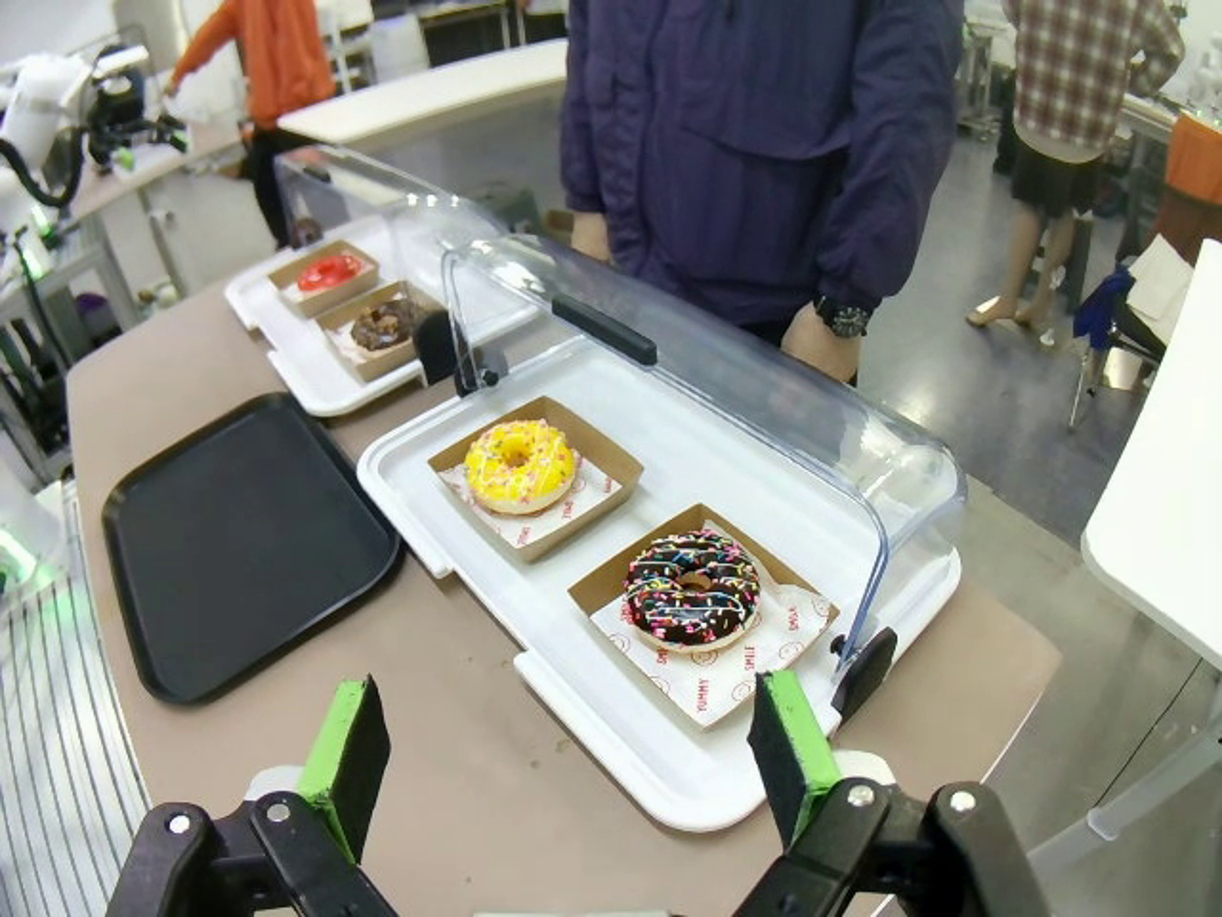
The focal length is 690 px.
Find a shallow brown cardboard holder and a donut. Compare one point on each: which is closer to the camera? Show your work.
Shallow brown cardboard holder: at (583, 438), depth ≈ 60.5 cm
Donut: at (694, 583), depth ≈ 45.9 cm
Comparison: 45.9 < 60.5
Closer: donut
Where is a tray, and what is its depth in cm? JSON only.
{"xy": [243, 535], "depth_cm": 57.6}
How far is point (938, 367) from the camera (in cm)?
215.0
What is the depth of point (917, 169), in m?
0.59
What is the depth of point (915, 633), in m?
0.43
